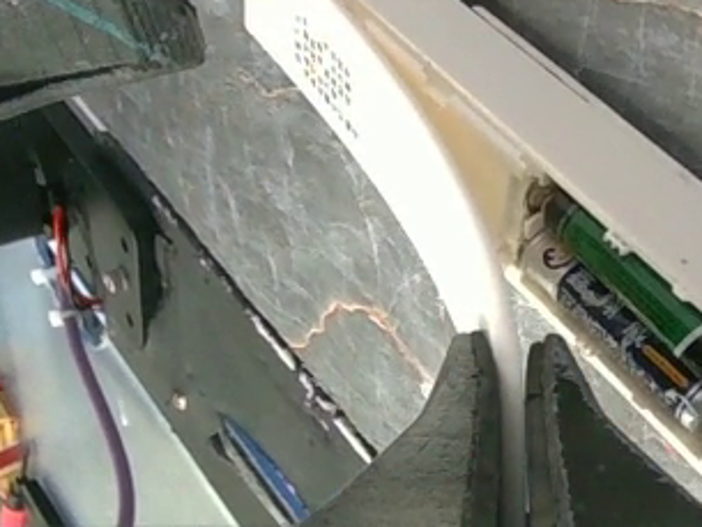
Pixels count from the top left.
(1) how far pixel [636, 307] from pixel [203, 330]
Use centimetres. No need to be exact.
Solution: 25 centimetres
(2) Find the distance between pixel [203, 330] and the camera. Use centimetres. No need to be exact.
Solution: 38 centimetres
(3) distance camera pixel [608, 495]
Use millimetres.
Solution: 84 millimetres
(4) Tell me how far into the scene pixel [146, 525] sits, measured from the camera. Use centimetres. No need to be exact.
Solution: 55 centimetres
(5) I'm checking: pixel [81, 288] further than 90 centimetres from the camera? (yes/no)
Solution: no
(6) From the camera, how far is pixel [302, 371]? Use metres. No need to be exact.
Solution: 0.32 metres
